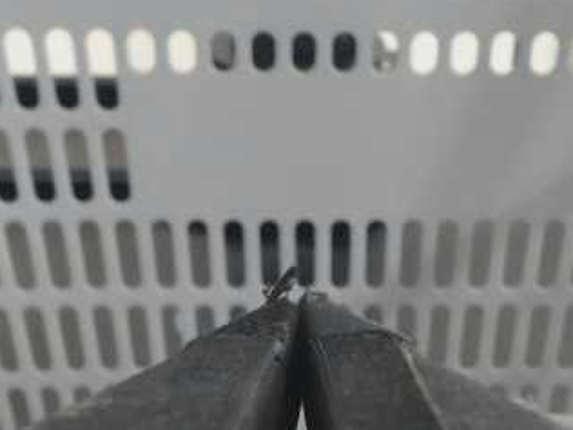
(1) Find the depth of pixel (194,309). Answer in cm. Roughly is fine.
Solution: 54 centimetres
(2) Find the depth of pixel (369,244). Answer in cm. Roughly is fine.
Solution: 54 centimetres
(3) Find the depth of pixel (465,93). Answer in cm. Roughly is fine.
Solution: 48 centimetres
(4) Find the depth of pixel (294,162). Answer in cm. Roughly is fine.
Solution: 50 centimetres
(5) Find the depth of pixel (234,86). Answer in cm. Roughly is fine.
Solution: 49 centimetres
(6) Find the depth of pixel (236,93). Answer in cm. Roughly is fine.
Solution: 49 centimetres
